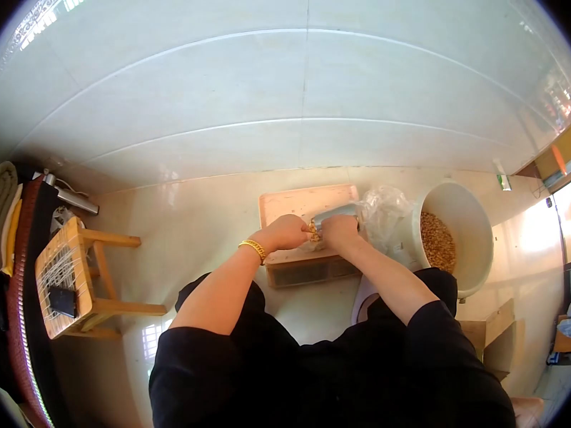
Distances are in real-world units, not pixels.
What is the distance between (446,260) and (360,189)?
0.467 metres

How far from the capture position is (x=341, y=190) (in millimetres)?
731

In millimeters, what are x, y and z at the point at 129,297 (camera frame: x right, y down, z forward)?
(-675, 359, 730)

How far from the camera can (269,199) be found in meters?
0.711

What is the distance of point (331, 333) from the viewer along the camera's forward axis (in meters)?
0.611

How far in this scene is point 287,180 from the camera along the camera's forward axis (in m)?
0.876

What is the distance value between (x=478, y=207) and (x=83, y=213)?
175.5 centimetres

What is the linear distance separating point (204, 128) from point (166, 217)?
1.469 feet

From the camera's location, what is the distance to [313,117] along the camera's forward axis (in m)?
0.613

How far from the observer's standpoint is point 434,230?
2.179 feet

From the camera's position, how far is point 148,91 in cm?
41.6

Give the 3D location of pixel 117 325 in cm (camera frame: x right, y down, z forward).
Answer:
(-69.9, 45.9, 62.9)

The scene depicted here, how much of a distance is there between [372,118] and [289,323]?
714 mm

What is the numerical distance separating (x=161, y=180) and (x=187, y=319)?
0.827 meters

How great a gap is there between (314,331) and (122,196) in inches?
41.48

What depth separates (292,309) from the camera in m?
0.702

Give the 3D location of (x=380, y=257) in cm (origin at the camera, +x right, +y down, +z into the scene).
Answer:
(17.7, 7.9, 37.8)

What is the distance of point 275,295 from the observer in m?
0.727
